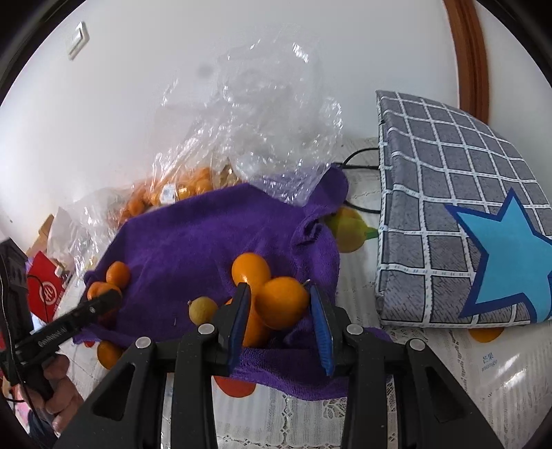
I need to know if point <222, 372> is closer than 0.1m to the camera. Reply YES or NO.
YES

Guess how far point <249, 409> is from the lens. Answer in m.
0.110

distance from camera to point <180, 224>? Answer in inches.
11.5

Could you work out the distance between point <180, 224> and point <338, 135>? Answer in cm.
24.4

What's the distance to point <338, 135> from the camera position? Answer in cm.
19.3

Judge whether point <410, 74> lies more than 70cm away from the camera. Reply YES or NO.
NO

